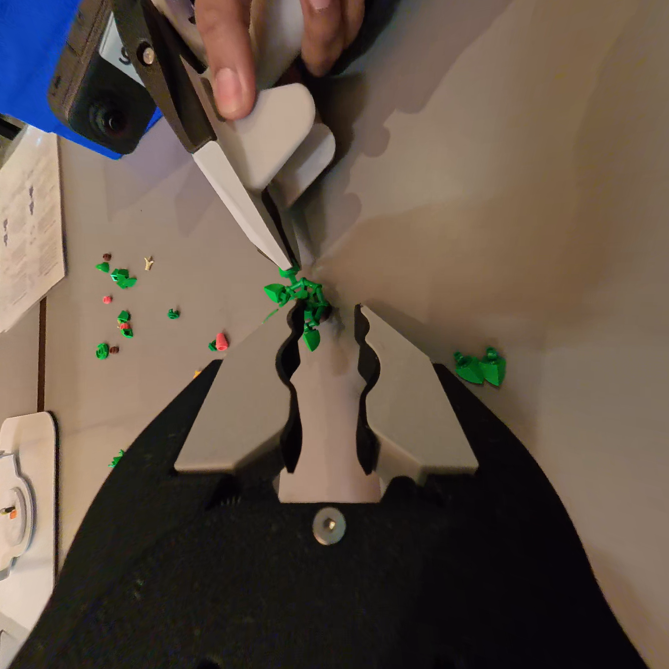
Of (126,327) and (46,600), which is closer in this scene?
(126,327)

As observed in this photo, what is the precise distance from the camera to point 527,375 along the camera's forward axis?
120 mm

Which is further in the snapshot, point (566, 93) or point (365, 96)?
point (365, 96)

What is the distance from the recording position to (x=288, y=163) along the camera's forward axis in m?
0.159

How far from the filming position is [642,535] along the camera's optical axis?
10.1 cm

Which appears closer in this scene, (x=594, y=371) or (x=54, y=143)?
(x=594, y=371)

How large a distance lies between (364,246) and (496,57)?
0.347 feet

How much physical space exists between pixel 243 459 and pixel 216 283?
0.579ft

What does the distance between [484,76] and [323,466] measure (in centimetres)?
21.8

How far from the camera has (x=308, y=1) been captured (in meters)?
0.118

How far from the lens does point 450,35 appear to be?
145 millimetres

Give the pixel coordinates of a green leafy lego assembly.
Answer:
[302,297]

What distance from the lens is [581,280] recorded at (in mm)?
114

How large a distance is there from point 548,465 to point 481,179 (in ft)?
0.427

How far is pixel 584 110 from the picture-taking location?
0.117 m

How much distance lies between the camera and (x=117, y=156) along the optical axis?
285 mm

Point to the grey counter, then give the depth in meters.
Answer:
(470, 181), 0.136 meters

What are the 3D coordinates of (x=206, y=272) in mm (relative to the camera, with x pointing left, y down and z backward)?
(100, -48, -219)

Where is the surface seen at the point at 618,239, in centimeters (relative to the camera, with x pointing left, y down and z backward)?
(-11.1, -3.7, -11.0)
